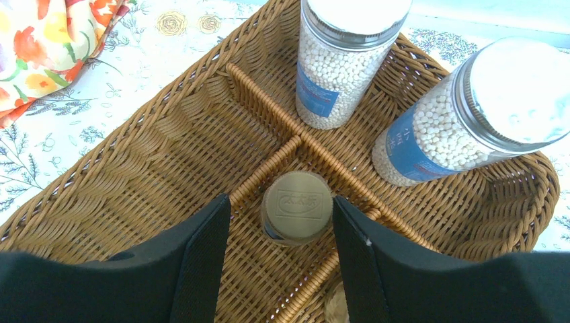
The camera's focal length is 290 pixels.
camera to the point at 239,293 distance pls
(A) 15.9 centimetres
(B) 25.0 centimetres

(B) 25.0 centimetres

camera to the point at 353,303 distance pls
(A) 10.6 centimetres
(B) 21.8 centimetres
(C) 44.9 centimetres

(A) 10.6 centimetres

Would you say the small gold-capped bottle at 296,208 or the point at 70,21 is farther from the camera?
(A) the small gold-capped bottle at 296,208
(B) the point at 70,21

(B) the point at 70,21

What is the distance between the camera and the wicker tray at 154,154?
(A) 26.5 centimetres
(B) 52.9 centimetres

(A) 26.5 centimetres

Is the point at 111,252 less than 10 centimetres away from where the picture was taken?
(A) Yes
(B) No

(B) No

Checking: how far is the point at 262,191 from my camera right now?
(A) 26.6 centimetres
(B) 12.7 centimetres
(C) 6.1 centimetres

(A) 26.6 centimetres

